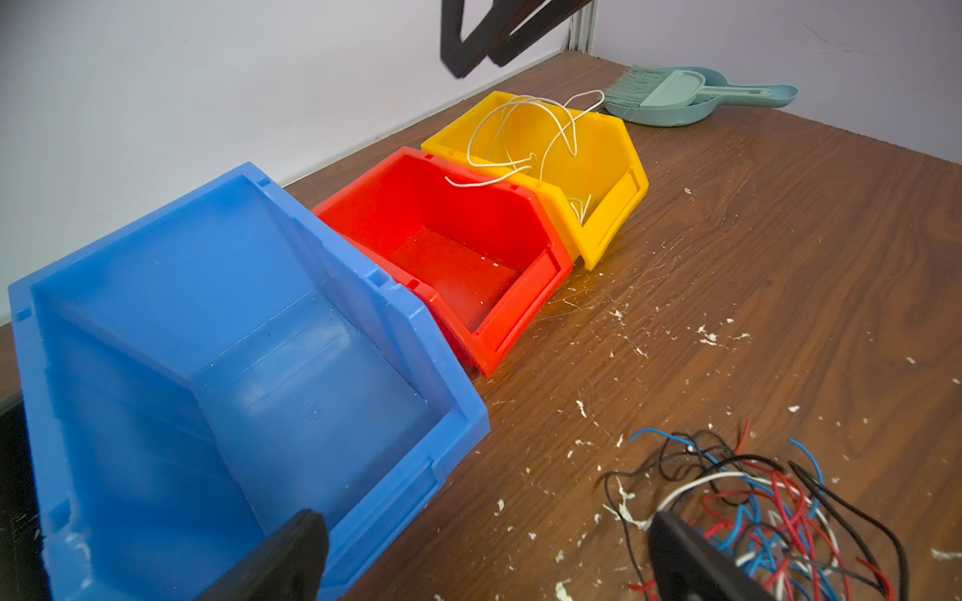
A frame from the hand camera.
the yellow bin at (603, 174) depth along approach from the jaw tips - 12.0 in
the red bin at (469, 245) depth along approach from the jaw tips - 10.9 in
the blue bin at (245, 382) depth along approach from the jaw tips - 6.5 in
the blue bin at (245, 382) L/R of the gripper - Left
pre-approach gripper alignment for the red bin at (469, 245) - Left: 0.5 in / up: 0.1 in
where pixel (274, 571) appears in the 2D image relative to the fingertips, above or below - Below
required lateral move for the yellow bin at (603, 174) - Right
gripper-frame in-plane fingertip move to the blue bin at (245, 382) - Left: 7.6 in / down: 3.0 in
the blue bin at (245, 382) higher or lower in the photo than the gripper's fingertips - Higher
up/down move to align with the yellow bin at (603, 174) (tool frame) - Up: 2.5 in
